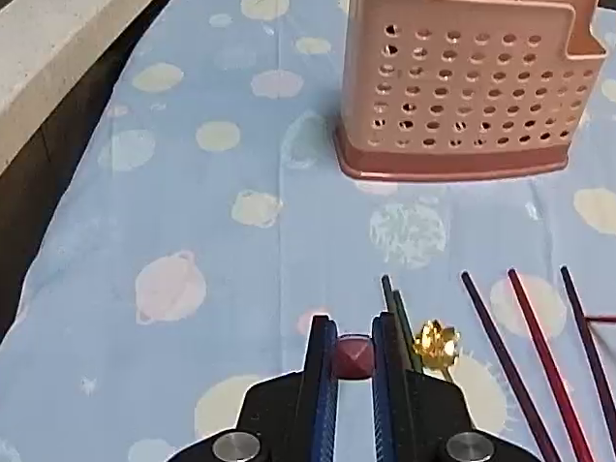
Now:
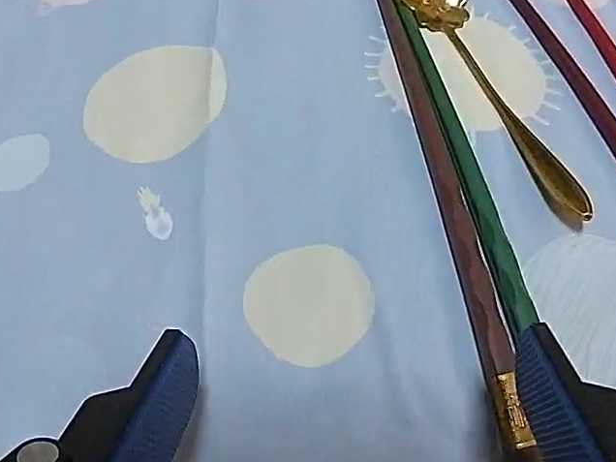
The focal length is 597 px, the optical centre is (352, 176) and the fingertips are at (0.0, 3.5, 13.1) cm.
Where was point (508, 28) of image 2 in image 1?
[486, 365]
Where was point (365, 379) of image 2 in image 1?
out of view
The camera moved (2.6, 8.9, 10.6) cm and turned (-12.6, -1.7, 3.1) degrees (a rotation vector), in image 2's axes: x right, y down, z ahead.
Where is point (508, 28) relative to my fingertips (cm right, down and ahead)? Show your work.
In image 1: (486, 365)
Lens distortion: too large to triangulate
Depth ~ 22.5 cm
Right of the camera ~ 6.2 cm
Down from the camera ~ -5.8 cm
Offset = (right, down, depth) - fingertips = (6.2, -5.8, 22.5) - (0.0, 3.5, 13.1) = (6.2, -9.3, 9.4) cm
Between the fingers? no
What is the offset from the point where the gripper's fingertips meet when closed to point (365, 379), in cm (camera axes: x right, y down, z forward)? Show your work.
In image 1: out of view, so can't triangulate
Depth ~ 14.2 cm
Right of the camera ~ 0.3 cm
Down from the camera ~ 5.0 cm
Offset = (right, down, depth) - fingertips = (0.3, 5.0, 14.2) - (0.0, 3.5, 13.1) = (0.3, 1.5, 1.1) cm
Between the fingers? no
